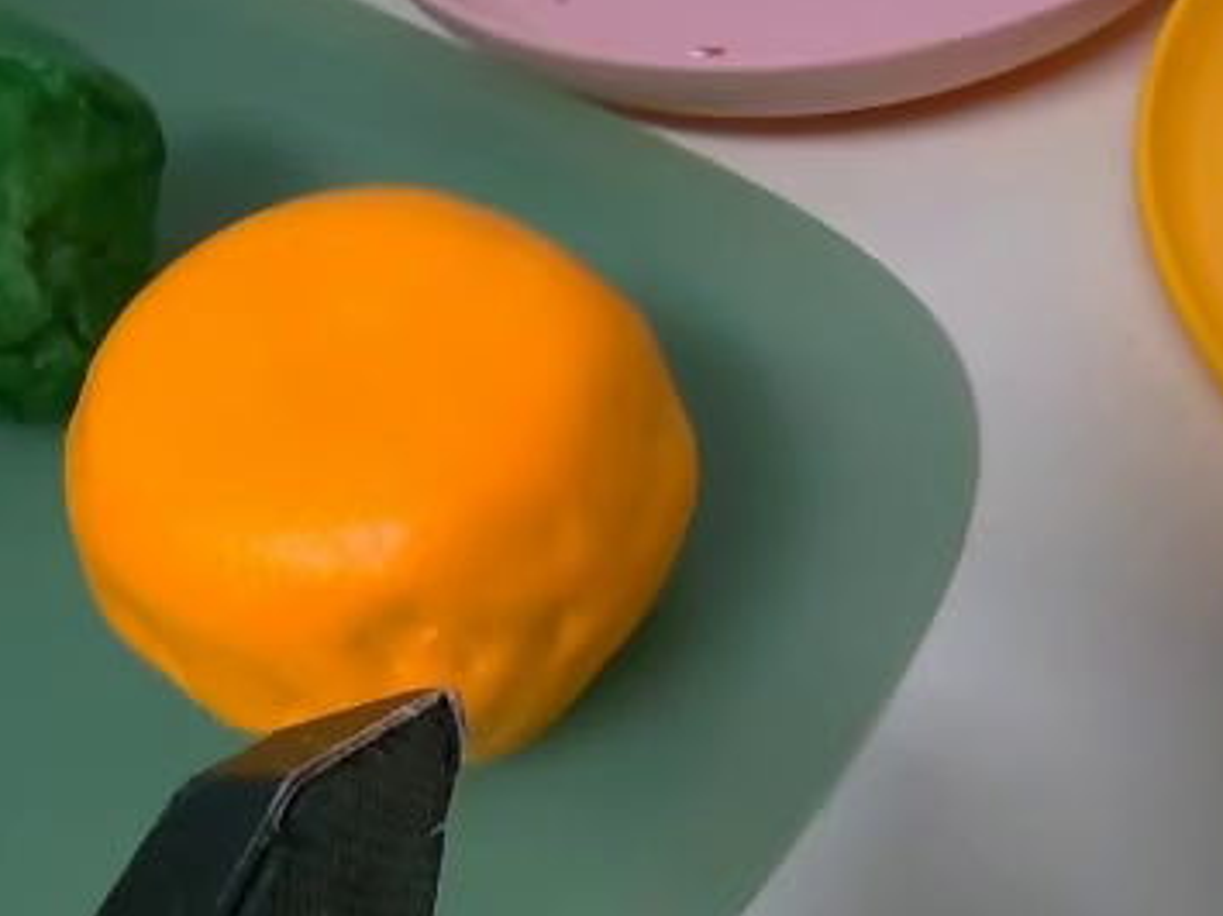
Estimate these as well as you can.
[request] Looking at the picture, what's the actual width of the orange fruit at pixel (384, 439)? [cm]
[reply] 7.1 cm or so.
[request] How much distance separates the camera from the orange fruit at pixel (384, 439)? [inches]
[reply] It's about 5.8 in away.
